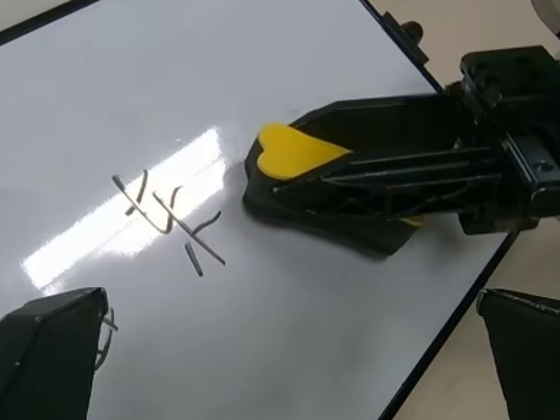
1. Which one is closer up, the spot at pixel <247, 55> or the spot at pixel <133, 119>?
spot at pixel <133, 119>
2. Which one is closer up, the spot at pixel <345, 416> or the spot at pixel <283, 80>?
spot at pixel <345, 416>
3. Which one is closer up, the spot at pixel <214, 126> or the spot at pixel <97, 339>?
spot at pixel <97, 339>
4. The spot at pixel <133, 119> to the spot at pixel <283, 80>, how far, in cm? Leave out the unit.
7
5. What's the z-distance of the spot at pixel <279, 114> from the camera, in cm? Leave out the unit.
23
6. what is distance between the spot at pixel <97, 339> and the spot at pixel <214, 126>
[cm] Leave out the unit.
13
